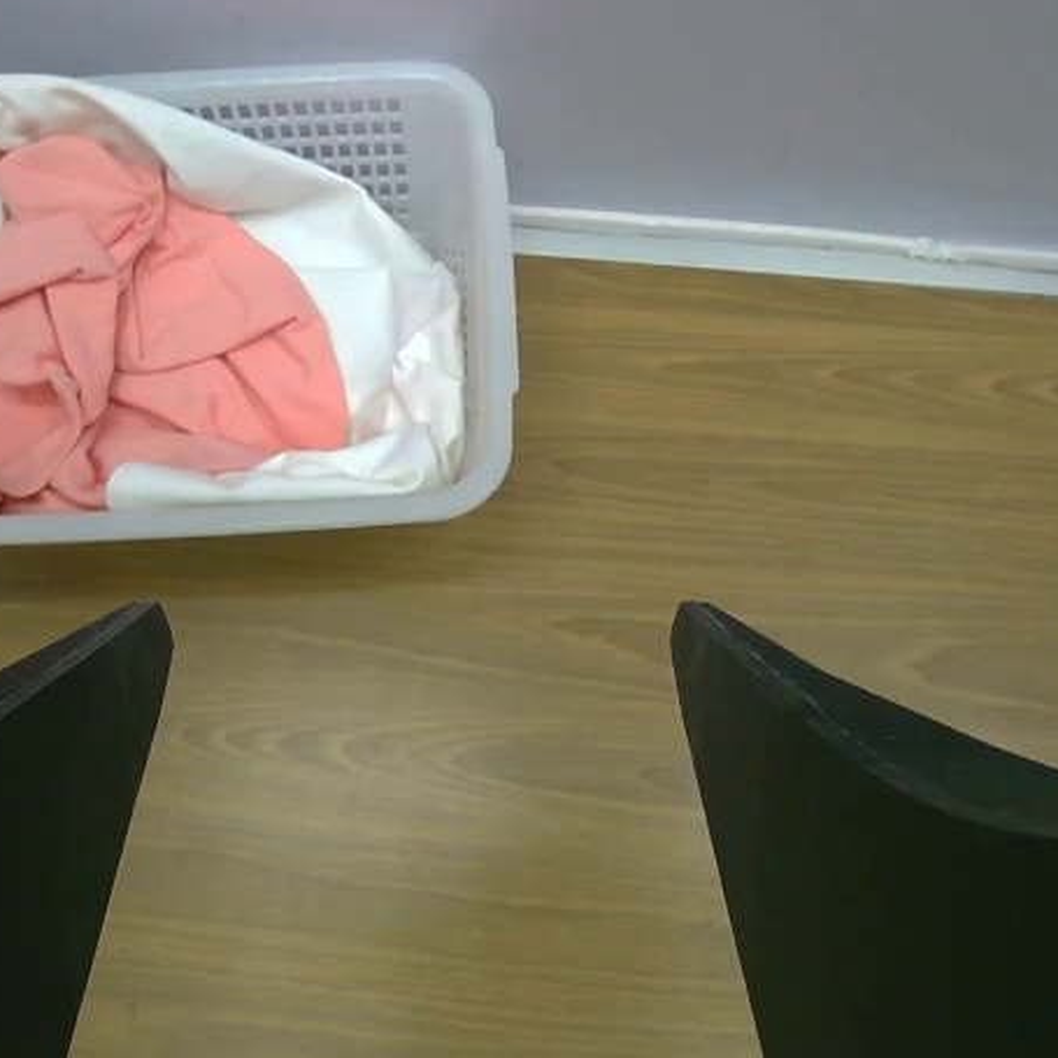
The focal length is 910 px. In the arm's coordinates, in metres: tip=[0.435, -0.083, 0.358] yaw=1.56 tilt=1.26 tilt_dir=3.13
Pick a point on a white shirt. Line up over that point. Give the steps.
White shirt: pixel (389, 315)
Going straight down, the gripper lands at: (449, 796)
Error right in the image ~ -0.034 m
Error up in the image ~ 0.262 m
Image right, in the arm's axes = (cos(yaw), sin(yaw)) = (cos(1.56), sin(1.56)) = (0.011, 1.000)
Image up, in the arm's axes = (-sin(yaw), cos(yaw)) = (-1.000, 0.011)
Move = error right * image right + error up * image up = -0.034 * (0.011, 1.000) + 0.262 * (-1.000, 0.011) = (-0.262, -0.031) m
Target = tip + move = (0.435, -0.083) + (-0.262, -0.031) = (0.173, -0.114) m
Length of the move = sqrt((-0.262)**2 + (-0.031)**2) = 0.264 m
Lined up to begin with (within 0.02 m)? 0.264 >= 0.02, so no
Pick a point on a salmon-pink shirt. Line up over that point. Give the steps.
Salmon-pink shirt: pixel (89, 326)
Going straight down, the gripper lands at: (449, 796)
Error right in the image ~ -0.192 m
Error up in the image ~ 0.235 m
Image right, in the arm's axes = (cos(yaw), sin(yaw)) = (cos(1.56), sin(1.56)) = (0.011, 1.000)
Image up, in the arm's axes = (-sin(yaw), cos(yaw)) = (-1.000, 0.011)
Move = error right * image right + error up * image up = -0.192 * (0.011, 1.000) + 0.235 * (-1.000, 0.011) = (-0.237, -0.189) m
Target = tip + move = (0.435, -0.083) + (-0.237, -0.189) = (0.198, -0.272) m
Length of the move = sqrt((-0.237)**2 + (-0.189)**2) = 0.303 m
Lined up to begin with (within 0.02 m)? 0.303 >= 0.02, so no
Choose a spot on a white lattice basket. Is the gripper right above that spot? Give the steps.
White lattice basket: pixel (426, 117)
Going straight down, the gripper lands at: (449, 796)
Error right in the image ~ -0.011 m
Error up in the image ~ 0.353 m
Image right, in the arm's axes = (cos(yaw), sin(yaw)) = (cos(1.56), sin(1.56)) = (0.011, 1.000)
Image up, in the arm's axes = (-sin(yaw), cos(yaw)) = (-1.000, 0.011)
Move = error right * image right + error up * image up = -0.011 * (0.011, 1.000) + 0.353 * (-1.000, 0.011) = (-0.353, -0.007) m
Target = tip + move = (0.435, -0.083) + (-0.353, -0.007) = (0.082, -0.090) m
Length of the move = sqrt((-0.353)**2 + (-0.007)**2) = 0.353 m
Lined up (within 0.02 m)? 0.353 >= 0.02, so no
